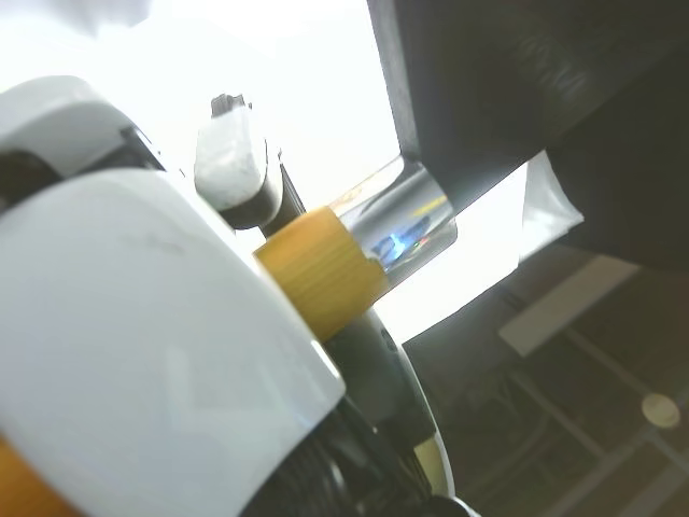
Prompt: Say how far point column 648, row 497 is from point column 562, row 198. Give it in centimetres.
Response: 196.7

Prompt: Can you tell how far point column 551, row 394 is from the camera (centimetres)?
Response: 214.8

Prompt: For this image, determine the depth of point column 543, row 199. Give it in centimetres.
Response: 63.7

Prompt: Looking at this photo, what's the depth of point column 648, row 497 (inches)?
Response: 68.8

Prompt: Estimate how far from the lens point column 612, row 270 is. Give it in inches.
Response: 80.3

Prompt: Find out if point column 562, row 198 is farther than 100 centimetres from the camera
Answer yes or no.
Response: no

